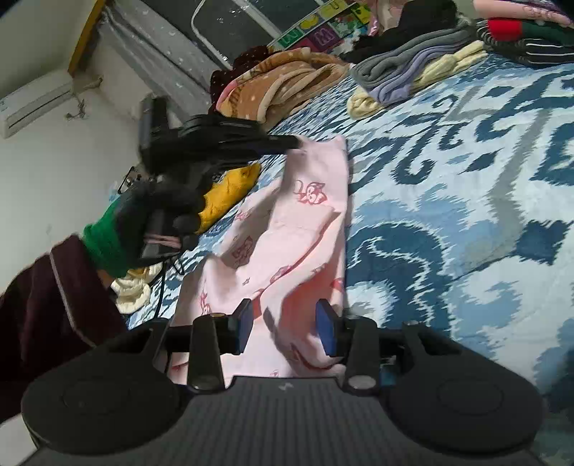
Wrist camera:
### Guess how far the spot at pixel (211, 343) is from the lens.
7.4cm.

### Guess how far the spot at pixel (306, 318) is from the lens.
15.2cm.

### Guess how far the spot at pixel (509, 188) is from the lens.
12.0cm.

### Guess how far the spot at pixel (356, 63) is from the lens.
35.1cm.

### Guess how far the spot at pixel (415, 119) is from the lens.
27.1cm.

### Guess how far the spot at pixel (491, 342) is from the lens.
8.4cm.

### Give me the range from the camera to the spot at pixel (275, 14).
126.8cm.

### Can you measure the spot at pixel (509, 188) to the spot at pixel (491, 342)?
9.9cm.

